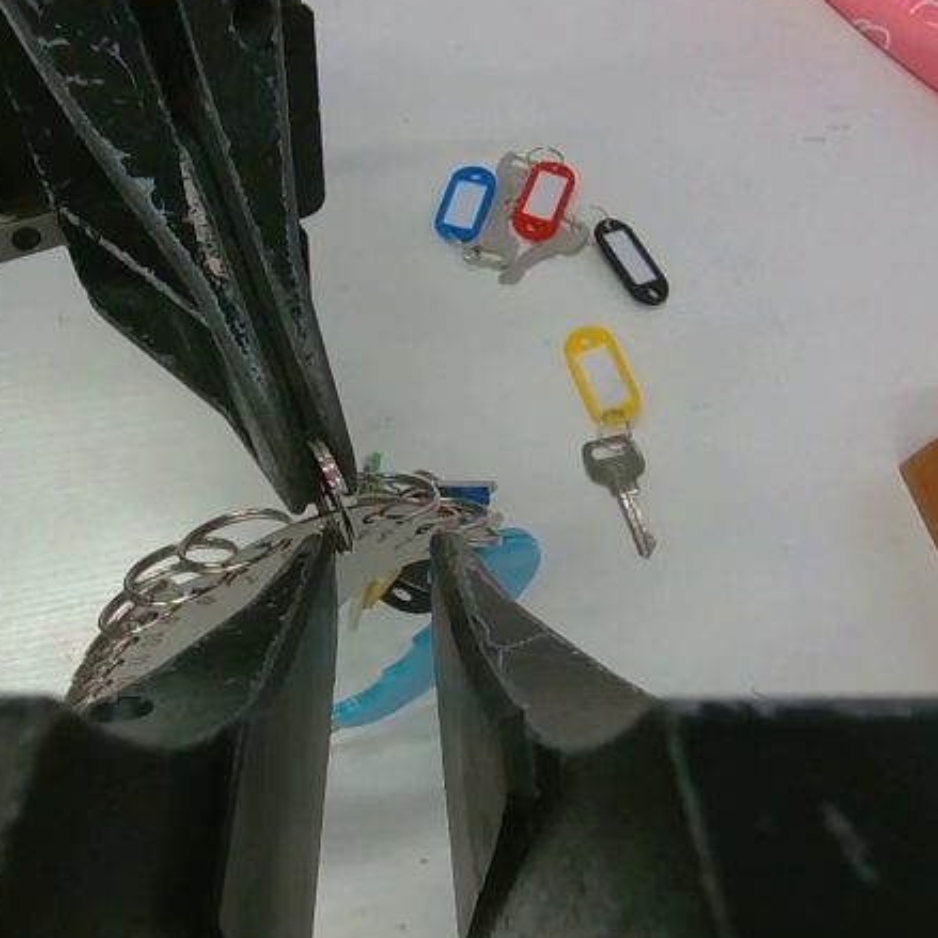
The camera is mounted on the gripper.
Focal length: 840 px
Horizontal move in the image needed to bring the blue tag seen at (469, 195) to the yellow oblong plastic tag seen at (612, 396): right.
In image terms, the vertical direction the red tag seen at (545, 199) must move to reach the yellow oblong plastic tag seen at (612, 396) is down.
Considering only the image's vertical axis, the way the blue tag seen at (469, 195) lies from the yellow oblong plastic tag seen at (612, 396) is up.
